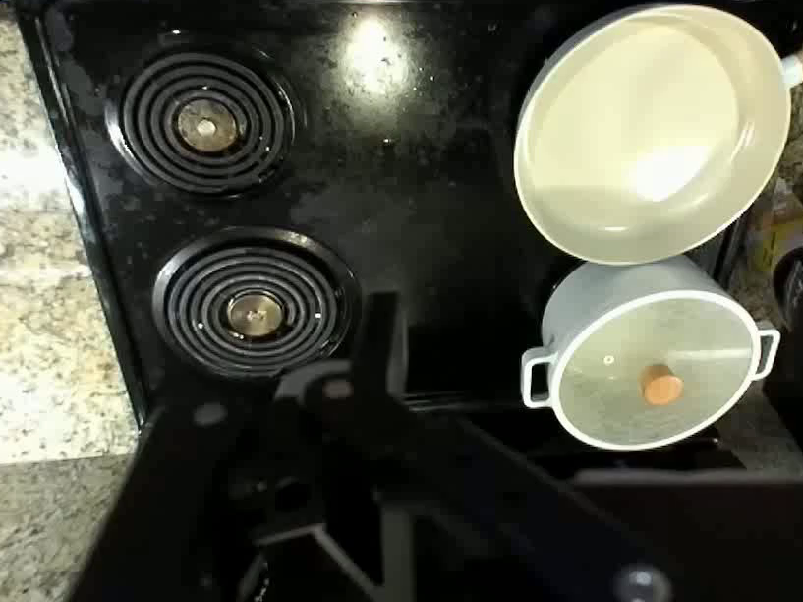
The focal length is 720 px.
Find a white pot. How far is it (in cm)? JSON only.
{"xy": [654, 357], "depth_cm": 85.6}
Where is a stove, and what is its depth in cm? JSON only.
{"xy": [291, 52], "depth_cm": 66.9}
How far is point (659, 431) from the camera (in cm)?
89.5
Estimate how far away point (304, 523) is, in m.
0.115
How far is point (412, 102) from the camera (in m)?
0.717
